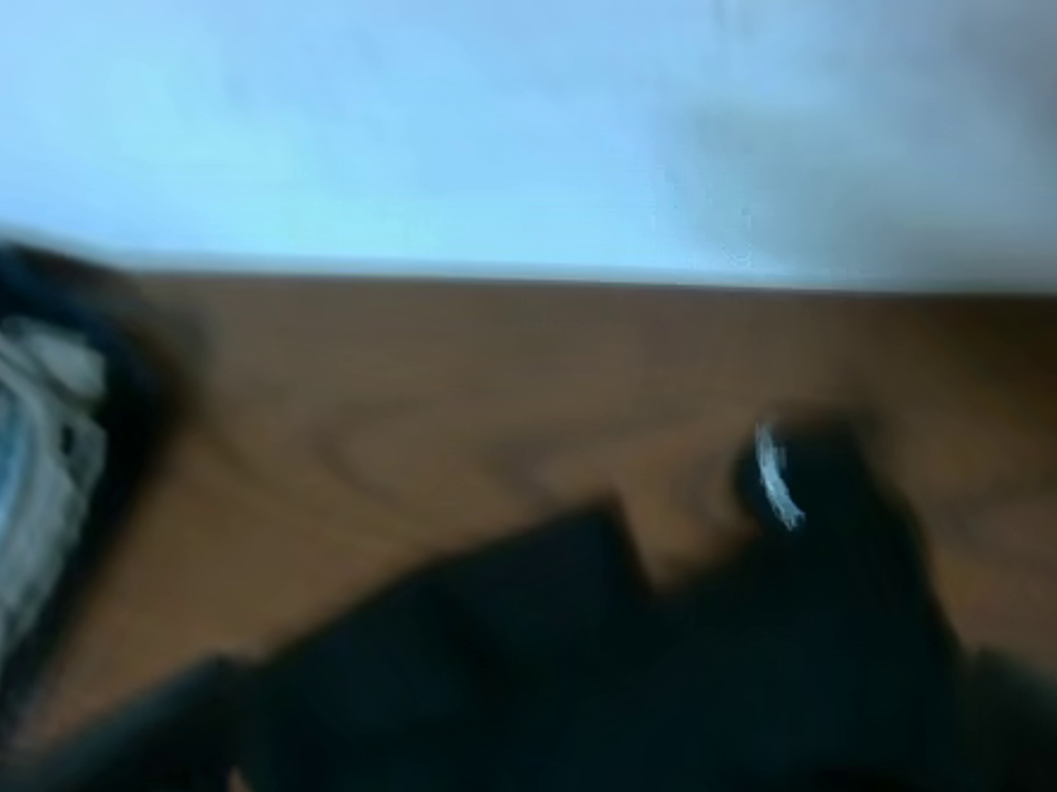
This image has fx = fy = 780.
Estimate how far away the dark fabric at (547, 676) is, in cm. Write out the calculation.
Real size ~ 31.6 cm
Opposite edges: (261, 678), (952, 674)
Size in pixels = sqrt((952 - 261)**2 + (678 - 674)**2) = 691 px
Depth = focal length * real size / size in pixels = 780 * 31.6 / 691 = 35.7 cm
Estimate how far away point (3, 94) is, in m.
0.356
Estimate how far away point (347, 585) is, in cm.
39.0
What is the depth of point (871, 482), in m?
0.332
